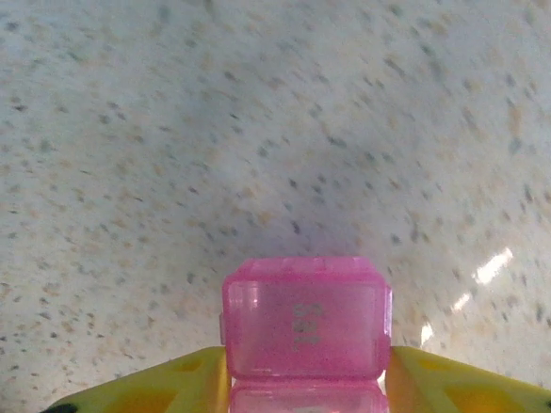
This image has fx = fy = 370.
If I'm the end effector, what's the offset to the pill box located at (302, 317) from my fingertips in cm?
left by 0.1, up by 2.1, back by 0.6
